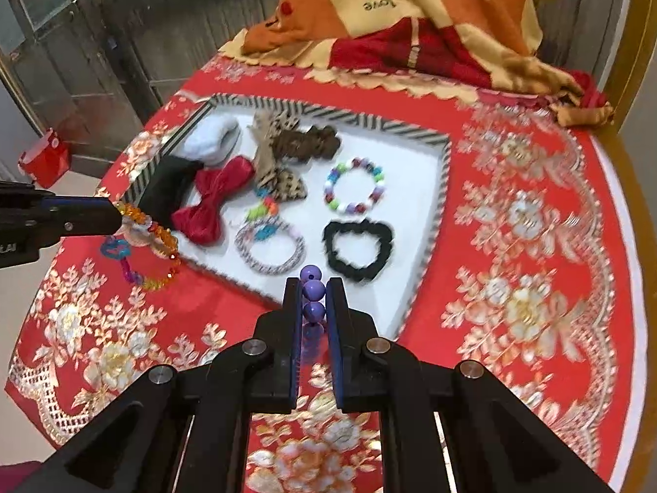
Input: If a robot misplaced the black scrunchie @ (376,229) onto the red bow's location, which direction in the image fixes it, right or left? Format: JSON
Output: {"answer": "right"}
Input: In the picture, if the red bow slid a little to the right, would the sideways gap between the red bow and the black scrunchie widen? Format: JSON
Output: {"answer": "no"}
